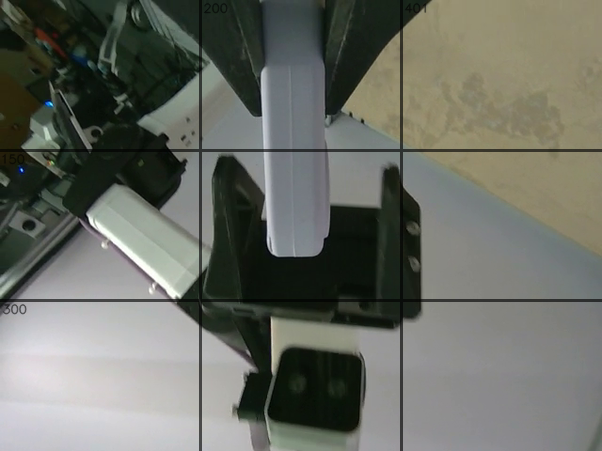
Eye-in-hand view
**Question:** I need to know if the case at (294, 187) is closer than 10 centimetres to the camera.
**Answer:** yes

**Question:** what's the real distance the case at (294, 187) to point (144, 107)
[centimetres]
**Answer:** 189.2 centimetres

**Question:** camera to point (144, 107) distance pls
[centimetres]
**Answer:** 173.3 centimetres

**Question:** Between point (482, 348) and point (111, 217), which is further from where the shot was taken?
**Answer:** point (482, 348)

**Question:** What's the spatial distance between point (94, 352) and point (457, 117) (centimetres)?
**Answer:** 77.6 centimetres

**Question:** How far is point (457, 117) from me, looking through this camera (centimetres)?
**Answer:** 58.4 centimetres

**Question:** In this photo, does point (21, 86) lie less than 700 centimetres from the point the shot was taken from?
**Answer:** yes

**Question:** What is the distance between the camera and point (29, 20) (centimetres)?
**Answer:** 343.8 centimetres

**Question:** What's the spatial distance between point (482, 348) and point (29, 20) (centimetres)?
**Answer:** 454.1 centimetres

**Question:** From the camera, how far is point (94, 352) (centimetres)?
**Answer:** 69.9 centimetres

